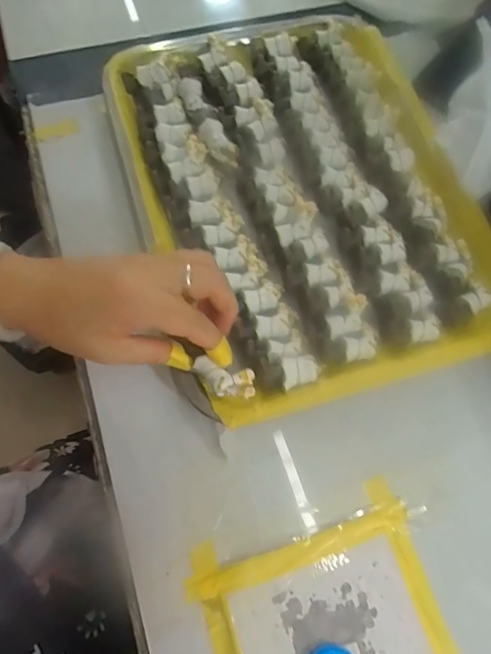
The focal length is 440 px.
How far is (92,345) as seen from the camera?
249 millimetres

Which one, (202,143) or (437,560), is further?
(202,143)

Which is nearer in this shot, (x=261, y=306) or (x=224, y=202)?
(x=261, y=306)

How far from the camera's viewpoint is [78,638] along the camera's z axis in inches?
12.04

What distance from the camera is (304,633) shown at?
0.255 metres

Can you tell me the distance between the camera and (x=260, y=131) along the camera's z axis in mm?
372

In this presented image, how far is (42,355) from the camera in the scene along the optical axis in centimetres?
98.8

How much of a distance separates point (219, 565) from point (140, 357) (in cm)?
13.6

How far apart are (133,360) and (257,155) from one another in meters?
0.203

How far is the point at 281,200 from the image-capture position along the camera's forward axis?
34.8cm

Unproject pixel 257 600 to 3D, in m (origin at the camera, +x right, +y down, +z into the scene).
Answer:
(0.007, 0.164, 0.260)

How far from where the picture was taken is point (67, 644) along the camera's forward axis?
0.280 m

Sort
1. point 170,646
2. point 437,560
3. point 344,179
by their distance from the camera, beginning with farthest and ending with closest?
point 344,179 > point 437,560 > point 170,646

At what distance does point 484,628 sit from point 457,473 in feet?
0.298

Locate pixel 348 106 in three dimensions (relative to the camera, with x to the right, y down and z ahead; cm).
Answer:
(8.9, -18.9, 38.1)

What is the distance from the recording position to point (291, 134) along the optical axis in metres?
0.369

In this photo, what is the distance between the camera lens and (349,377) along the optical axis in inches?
11.64

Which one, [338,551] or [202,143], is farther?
[202,143]

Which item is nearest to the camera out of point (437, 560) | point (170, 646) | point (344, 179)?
point (170, 646)

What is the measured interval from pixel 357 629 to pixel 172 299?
22.3 centimetres

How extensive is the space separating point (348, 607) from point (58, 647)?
7.06 inches

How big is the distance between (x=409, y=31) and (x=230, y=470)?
465mm

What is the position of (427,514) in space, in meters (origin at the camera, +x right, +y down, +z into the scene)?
(0.120, 0.123, 0.284)
